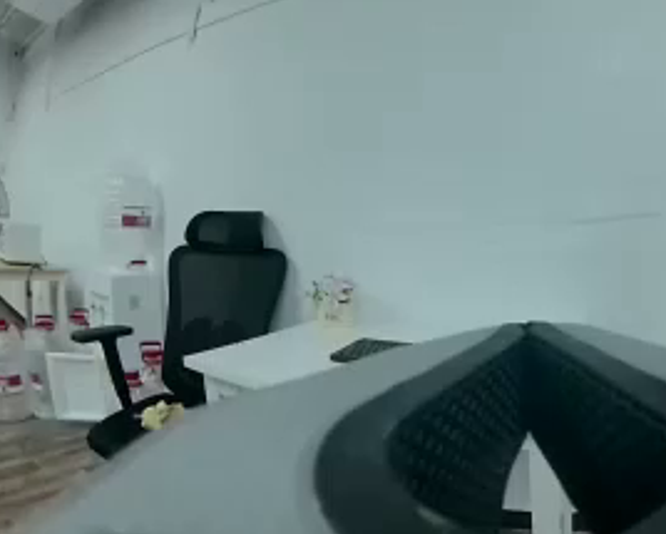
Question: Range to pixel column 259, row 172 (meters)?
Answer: Around 1.62m.

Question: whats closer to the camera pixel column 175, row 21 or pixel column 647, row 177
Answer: The closer one is pixel column 647, row 177.

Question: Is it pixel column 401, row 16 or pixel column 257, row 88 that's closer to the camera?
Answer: Pixel column 401, row 16 is closer.

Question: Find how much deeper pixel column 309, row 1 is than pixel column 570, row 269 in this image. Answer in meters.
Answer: Looks like 0.50m.

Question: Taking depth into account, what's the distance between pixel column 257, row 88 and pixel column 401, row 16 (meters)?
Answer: Straight line: 0.73m.

